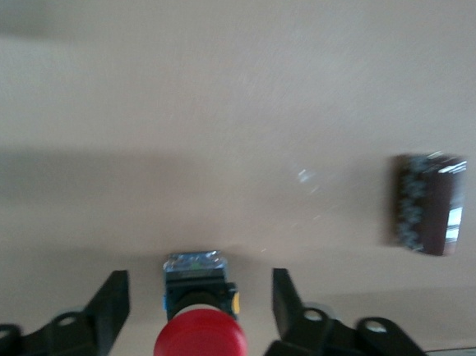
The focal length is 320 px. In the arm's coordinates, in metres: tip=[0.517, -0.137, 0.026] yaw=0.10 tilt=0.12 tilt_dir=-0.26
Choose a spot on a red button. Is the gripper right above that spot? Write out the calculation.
Red button: pixel (201, 335)
Where the gripper would land: (201, 282)
Gap right in the picture ~ -0.002 m
Gap up in the picture ~ -0.001 m
Picture right, in the arm's axes = (cos(yaw), sin(yaw)) = (cos(0.10), sin(0.10)) = (0.995, 0.100)
Picture up, in the arm's axes = (-sin(yaw), cos(yaw)) = (-0.100, 0.995)
Move = gap right * picture right + gap up * picture up = -0.002 * (0.995, 0.100) + (-0.001) * (-0.100, 0.995) = (-0.002, -0.001) m
New position = tip + move = (0.517, -0.137) + (-0.002, -0.001) = (0.515, -0.138) m
Length of the move = sqrt((-0.002)**2 + (-0.001)**2) = 0.002 m
Lined up (within 0.02 m)? 0.002 < 0.02, so yes
